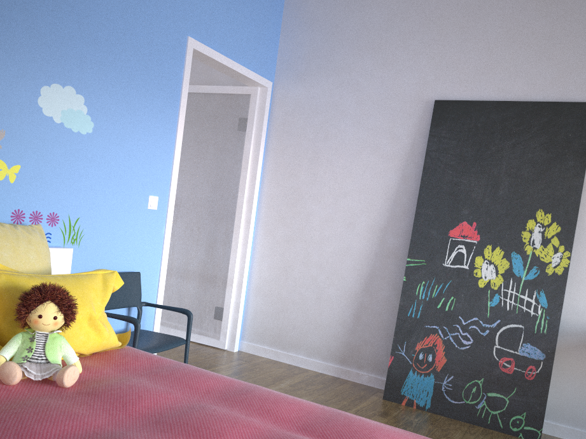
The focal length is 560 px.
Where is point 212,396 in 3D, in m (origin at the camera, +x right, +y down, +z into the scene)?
(-0.27, 0.61, 1.89)

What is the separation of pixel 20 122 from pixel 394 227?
2429 millimetres

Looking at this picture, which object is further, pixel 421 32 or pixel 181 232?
pixel 181 232

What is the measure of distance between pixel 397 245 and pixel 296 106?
1.33m

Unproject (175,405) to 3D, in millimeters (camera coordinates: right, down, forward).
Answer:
(-371, 588, 1748)

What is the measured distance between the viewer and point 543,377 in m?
3.26

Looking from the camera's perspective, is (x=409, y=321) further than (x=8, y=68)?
Yes

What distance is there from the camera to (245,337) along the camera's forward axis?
4444 mm

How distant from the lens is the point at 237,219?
4405 millimetres

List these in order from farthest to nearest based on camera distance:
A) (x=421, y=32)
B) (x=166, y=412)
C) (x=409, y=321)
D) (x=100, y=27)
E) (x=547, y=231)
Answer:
(x=421, y=32) → (x=409, y=321) → (x=547, y=231) → (x=100, y=27) → (x=166, y=412)

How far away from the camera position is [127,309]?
3.31 meters

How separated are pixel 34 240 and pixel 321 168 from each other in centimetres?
232

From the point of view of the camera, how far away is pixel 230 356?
4.25m

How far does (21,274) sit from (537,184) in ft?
9.45

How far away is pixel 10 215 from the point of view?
8.46 feet

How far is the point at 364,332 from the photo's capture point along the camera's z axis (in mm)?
3989

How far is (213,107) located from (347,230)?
1497 millimetres

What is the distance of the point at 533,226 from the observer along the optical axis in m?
3.42

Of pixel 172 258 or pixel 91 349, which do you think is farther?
pixel 172 258

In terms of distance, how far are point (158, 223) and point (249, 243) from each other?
3.49 ft

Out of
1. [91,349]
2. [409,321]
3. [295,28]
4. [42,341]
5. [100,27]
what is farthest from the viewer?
[295,28]

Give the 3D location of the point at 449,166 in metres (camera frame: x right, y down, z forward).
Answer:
(1.02, -0.35, 3.71)

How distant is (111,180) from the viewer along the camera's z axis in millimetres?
3097
